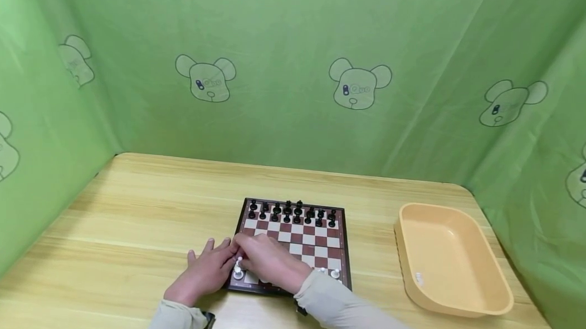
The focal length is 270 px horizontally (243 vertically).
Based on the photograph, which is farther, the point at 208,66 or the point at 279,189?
the point at 279,189

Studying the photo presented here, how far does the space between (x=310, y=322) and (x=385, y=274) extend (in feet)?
0.61

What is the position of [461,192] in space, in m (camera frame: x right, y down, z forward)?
(0.451, 0.086, 0.754)

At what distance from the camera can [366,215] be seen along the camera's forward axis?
666mm

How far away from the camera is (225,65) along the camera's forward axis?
1.811 feet

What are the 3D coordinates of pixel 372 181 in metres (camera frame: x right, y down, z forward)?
(0.219, 0.053, 0.759)

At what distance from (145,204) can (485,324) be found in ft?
2.40

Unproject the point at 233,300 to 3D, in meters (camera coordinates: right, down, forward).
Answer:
(-0.106, 0.272, 0.466)

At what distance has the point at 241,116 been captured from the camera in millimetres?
654

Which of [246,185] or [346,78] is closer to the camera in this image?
[346,78]

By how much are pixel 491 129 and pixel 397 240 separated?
1.168 feet

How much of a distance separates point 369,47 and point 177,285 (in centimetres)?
56.4

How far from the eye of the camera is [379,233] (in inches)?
24.50

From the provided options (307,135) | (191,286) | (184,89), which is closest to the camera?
(191,286)

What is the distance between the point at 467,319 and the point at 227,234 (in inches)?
19.10

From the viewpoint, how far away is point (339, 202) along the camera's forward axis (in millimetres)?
682

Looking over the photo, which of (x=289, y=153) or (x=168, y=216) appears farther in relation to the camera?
(x=289, y=153)

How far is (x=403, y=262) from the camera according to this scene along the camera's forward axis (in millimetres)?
560

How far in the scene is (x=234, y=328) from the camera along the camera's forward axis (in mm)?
432

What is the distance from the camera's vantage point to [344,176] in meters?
0.76

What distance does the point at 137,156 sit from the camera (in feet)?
2.48

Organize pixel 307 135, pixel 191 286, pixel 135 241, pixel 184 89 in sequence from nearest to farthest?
pixel 191 286, pixel 135 241, pixel 184 89, pixel 307 135

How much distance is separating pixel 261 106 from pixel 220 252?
36.8 cm
